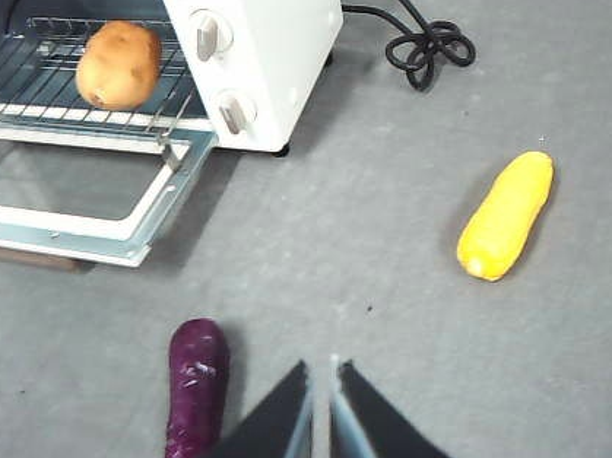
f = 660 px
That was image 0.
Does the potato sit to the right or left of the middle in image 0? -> left
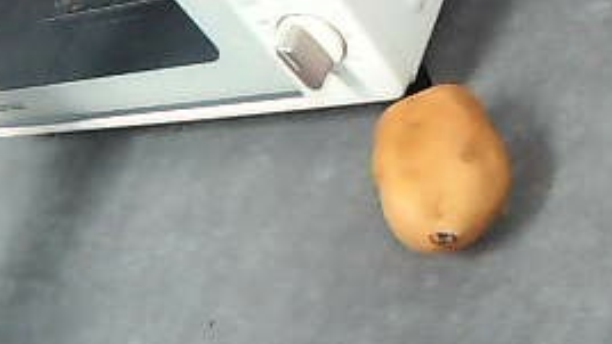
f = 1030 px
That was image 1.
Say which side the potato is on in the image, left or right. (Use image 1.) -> right
